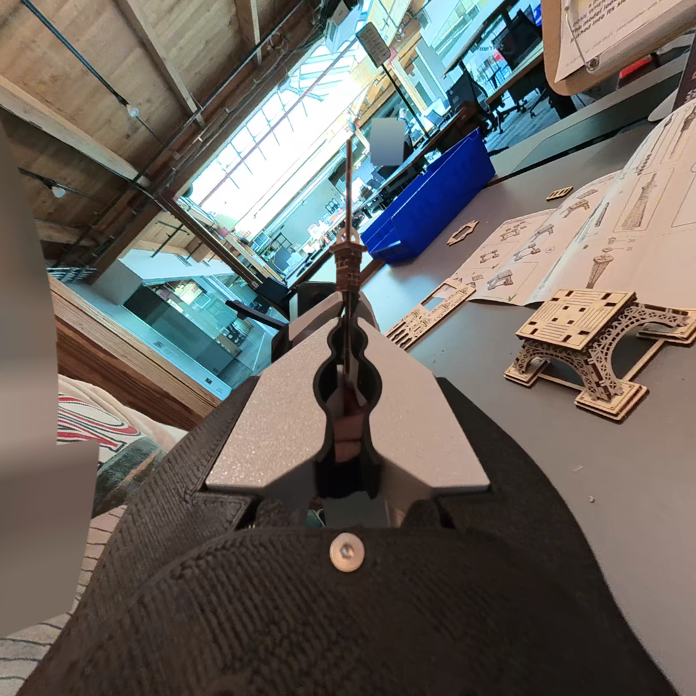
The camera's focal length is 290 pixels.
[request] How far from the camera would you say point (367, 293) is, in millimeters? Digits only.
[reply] 748
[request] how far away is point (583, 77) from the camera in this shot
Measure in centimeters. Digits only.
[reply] 33.2
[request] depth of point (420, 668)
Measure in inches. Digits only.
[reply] 1.5
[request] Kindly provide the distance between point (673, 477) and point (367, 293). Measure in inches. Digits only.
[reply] 25.7
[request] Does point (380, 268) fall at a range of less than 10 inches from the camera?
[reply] No
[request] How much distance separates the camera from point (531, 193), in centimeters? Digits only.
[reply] 46.0
